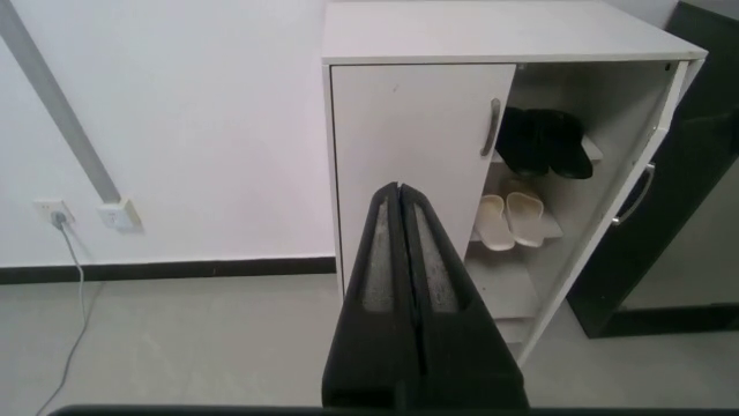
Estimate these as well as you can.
Query: How far do you reckon the black slippers seen at x=545, y=125 is from point x=356, y=46 (inches)? Roughly is fine. Tell me briefly.
Result: Roughly 16 inches in a straight line.
Query: depth from camera for the black slippers seen at x=545, y=125
Use inches. Roughly is fine. Tell me briefly.
Result: It's about 27 inches away.
Query: Point x=255, y=39 closer than 10 inches to the lens?
Result: no
Query: Tell me how far it is between point x=297, y=329 and point x=255, y=39. Use inches. Roughly is fine. Tell me briefly.
Result: 27 inches
Query: Seen from the camera, which is farther off, point x=188, y=334 or point x=356, y=46? Tell me briefly.
Result: Point x=188, y=334, I'd say.
Query: What is the depth value of point x=587, y=363 (inches)? Roughly is fine. Tell me briefly.
Result: Point x=587, y=363 sits about 37 inches away.
Query: Which lies at the greater depth: point x=361, y=138 or point x=297, y=329? Tell me briefly.
Result: Point x=297, y=329 is deeper.
Query: What depth would a depth sensor at the camera report for point x=461, y=220 (inches)? Roughly is fine. Tell me briefly.
Result: Approximately 25 inches.
